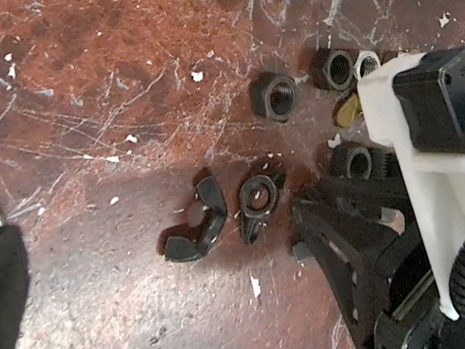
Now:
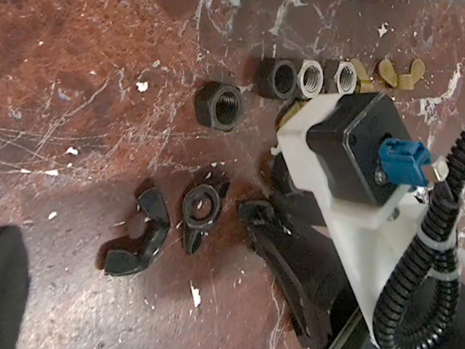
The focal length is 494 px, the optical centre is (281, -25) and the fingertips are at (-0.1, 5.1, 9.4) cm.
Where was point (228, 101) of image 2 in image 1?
[283, 91]
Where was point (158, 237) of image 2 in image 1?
[215, 226]
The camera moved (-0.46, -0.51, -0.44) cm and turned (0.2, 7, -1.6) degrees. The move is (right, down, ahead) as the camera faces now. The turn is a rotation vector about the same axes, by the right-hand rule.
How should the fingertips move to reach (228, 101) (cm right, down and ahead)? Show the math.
Same point in image 1: (283, 91)
Lens distortion: small
With the camera's turn undone = (283, 91) rotated by (-0.2, -7, 1.6) degrees = (219, 93)
Disparity in x = 219 - 228 = -9 px, too small to triangulate
Depth by eye ~ 27.9 cm
Right of the camera ~ -3.0 cm
Down from the camera ~ 6.7 cm
Offset = (right, down, depth) - fingertips = (-3.0, 6.7, 27.9) - (-0.1, 5.1, 9.4) = (-2.9, 1.6, 18.5) cm
Would closing now pinch that exact spot? no
